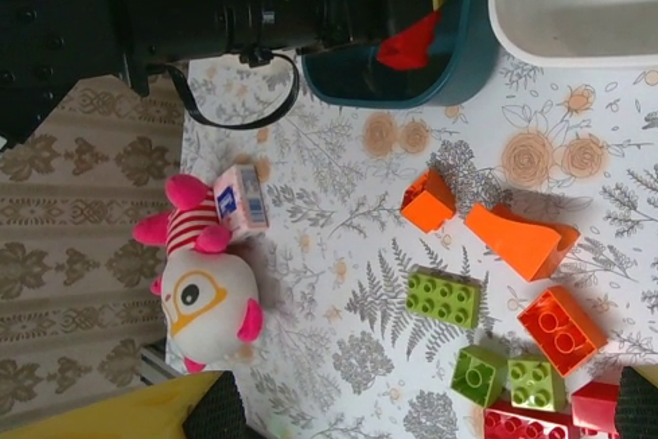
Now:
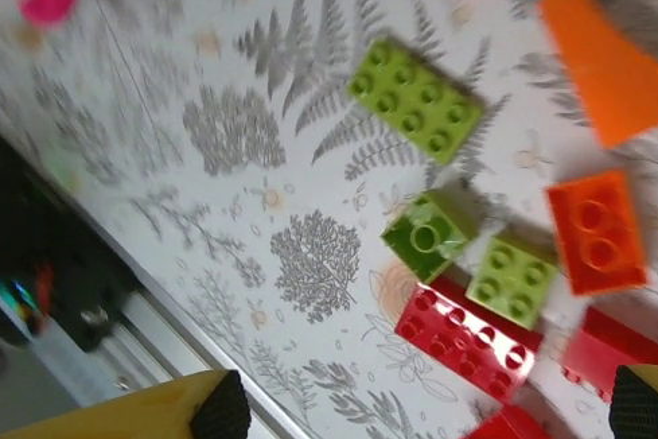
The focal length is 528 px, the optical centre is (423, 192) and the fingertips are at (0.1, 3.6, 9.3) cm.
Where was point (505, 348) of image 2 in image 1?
[547, 430]
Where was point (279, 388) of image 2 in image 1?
out of view
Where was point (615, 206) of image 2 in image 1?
[558, 310]
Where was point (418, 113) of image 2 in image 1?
[445, 304]
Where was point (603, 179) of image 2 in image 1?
[544, 297]
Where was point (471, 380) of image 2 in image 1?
out of view
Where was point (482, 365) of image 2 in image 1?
out of view
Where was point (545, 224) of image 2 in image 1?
[531, 338]
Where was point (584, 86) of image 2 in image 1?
[502, 254]
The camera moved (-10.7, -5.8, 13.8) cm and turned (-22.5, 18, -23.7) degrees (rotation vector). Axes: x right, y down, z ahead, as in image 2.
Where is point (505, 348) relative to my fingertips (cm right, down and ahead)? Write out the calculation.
In image 1: (547, 430)
Lens distortion: small
Without the rotation = (547, 430) rotated by (22.5, -18, 23.7) degrees = (322, 206)
Parallax in x = 322 - 505 = -183 px
Pixels from centre = 322 - 423 = -101 px
Depth = (focal length * move right - pixels from centre * move ahead) / parallax = (528 * (-10.7) - (-101) * 13.8) / (-183) = (-5649.6 - (-1393.8)) / (-183) = -4255.8 / (-183) = 23.3 cm
Right of the camera = (x - centre x) * depth / focal length = (505 - 423) * 23.3 / 528 = 3.6 cm
Down from the camera = (y - centre y) * depth / focal length = (348 - 192) * 23.3 / 528 = 6.9 cm
From the fingertips = (right, down, depth) - fingertips = (3.6, 6.9, 23.3) - (0.1, 3.6, 9.3) = (3.5, 3.3, 14.0) cm
Is that point where the fingertips would close? no
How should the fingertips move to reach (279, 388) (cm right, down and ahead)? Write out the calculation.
In image 1: out of view, so can't triangulate
Depth by eye: about 31.0 cm
Right of the camera: about -8.6 cm
Down from the camera: about 11.6 cm
From the fingertips = (right, down, depth) - fingertips = (-8.6, 11.6, 31.0) - (0.1, 3.6, 9.3) = (-8.7, 8.0, 21.7) cm
Is that point where the fingertips would close? no
